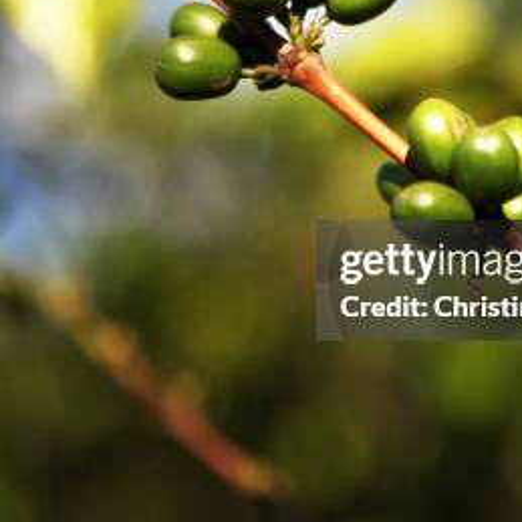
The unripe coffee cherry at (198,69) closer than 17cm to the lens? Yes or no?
no
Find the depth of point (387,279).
35cm
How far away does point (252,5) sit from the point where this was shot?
31cm
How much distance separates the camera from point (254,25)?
32cm
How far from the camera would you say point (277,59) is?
32cm
